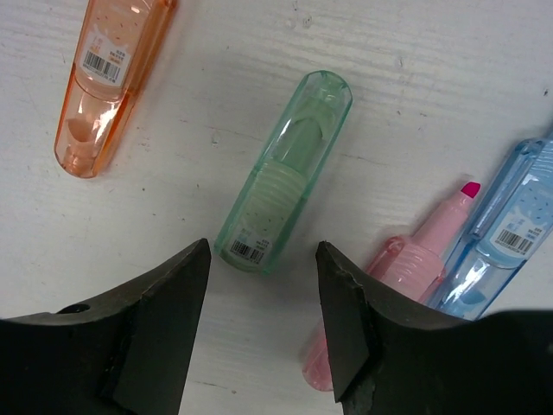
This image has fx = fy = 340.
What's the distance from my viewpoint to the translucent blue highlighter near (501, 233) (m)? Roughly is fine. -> 0.13 m.
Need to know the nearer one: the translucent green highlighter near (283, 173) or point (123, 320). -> Point (123, 320).
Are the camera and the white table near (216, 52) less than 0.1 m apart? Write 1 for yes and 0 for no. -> 0
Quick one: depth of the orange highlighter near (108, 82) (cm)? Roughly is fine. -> 12 cm.
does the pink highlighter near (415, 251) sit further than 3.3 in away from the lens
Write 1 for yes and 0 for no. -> 1
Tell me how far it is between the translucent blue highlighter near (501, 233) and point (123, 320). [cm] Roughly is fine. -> 13 cm.
